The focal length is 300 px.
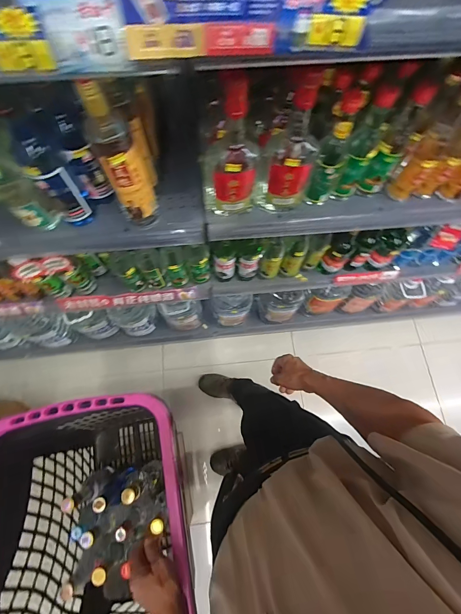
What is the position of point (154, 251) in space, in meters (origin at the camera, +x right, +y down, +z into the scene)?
(-0.193, -0.142, 0.749)

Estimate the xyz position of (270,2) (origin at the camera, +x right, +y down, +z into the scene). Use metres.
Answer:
(0.037, -0.279, 0.271)

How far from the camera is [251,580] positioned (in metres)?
0.27

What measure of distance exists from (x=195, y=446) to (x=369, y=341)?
0.97 m

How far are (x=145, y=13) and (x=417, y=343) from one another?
5.067 ft

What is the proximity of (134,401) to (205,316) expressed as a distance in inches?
26.34

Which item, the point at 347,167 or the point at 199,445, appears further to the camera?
the point at 199,445

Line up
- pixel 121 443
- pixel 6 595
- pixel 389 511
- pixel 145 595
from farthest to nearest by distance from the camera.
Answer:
pixel 121 443 → pixel 6 595 → pixel 145 595 → pixel 389 511

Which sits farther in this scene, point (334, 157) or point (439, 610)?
point (334, 157)

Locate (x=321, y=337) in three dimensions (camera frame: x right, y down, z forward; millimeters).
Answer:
(463, 157, 1511)

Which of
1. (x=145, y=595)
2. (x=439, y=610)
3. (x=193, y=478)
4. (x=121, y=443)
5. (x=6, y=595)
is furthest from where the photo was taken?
(x=193, y=478)

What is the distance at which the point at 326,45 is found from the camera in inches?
11.80

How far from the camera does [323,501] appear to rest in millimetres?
266

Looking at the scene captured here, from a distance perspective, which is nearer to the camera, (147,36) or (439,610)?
(439,610)

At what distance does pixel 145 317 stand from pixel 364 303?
2.886 ft

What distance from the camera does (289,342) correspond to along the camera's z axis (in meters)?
1.37

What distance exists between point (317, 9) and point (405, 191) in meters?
0.43

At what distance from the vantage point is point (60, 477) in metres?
0.76

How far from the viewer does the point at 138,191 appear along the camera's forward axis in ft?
1.66

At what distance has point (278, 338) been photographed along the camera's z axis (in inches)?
53.46

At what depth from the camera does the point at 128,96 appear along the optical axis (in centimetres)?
45.0

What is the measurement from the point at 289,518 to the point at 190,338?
104.4 centimetres

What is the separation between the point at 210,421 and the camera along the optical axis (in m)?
1.27
